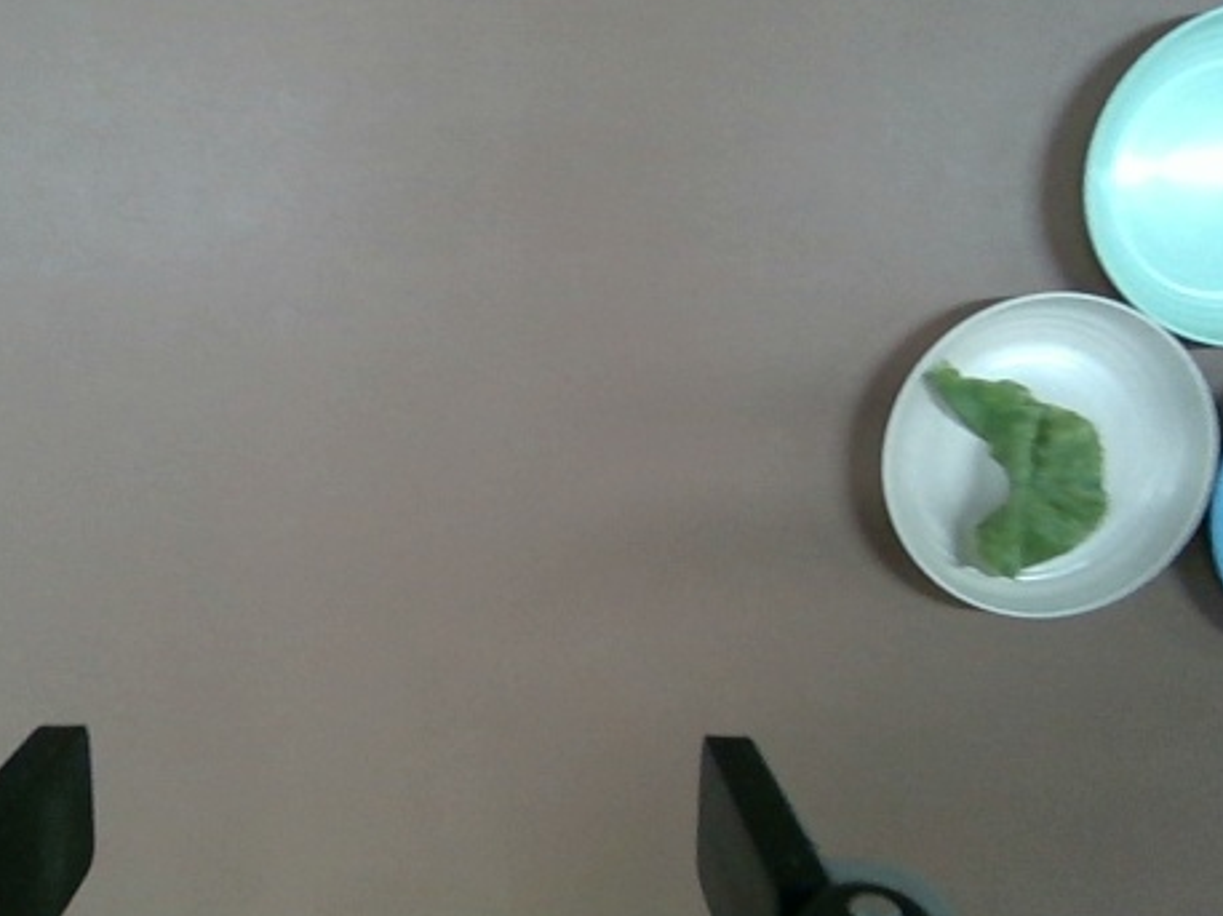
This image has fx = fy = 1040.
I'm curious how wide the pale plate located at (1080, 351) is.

7.8 inches

